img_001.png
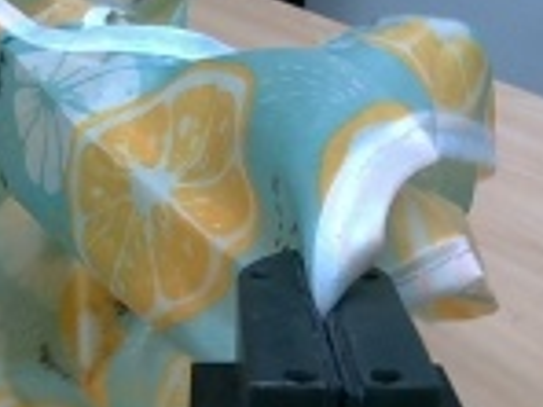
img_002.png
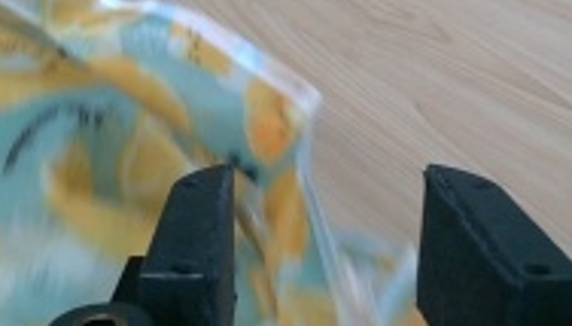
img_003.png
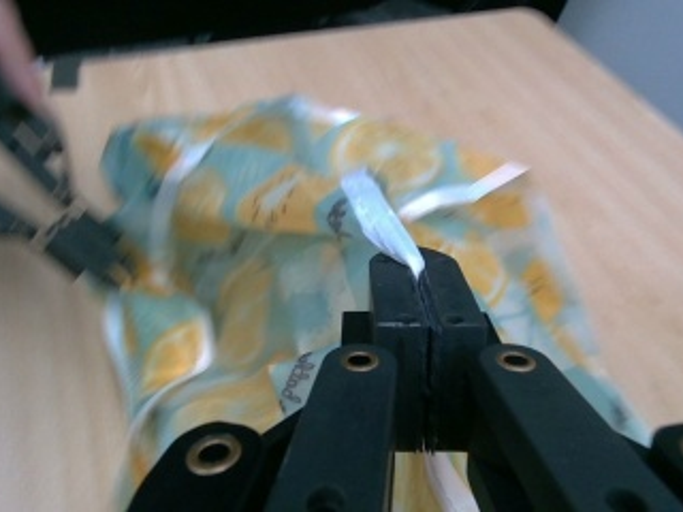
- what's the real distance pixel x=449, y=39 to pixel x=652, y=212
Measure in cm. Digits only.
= 28.1
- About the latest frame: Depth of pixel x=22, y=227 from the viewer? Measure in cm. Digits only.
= 19.8
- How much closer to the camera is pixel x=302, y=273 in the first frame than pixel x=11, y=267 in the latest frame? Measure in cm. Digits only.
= 17.8
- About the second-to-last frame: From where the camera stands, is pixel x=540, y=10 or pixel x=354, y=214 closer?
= pixel x=354, y=214
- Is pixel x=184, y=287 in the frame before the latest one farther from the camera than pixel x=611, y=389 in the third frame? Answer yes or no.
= no
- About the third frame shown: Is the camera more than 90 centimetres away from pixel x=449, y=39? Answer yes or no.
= no
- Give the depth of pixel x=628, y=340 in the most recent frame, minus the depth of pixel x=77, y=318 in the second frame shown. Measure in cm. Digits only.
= 22.5
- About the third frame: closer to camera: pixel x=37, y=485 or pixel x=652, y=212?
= pixel x=37, y=485
